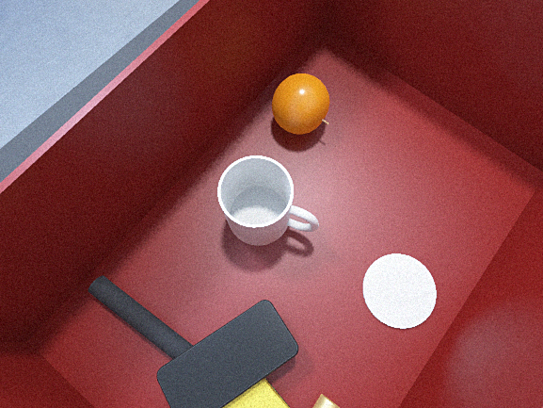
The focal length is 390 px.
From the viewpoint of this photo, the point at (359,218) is 51.2 centimeters away.
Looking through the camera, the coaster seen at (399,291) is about 48.0 centimeters away.
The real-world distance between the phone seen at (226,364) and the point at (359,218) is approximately 24.4 centimeters.
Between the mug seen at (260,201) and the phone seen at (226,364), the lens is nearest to the phone.
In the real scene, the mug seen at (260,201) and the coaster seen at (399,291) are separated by 21.0 centimeters, point to point.
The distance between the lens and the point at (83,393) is 45.2 centimeters.
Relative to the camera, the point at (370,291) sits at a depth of 48.0 centimeters.
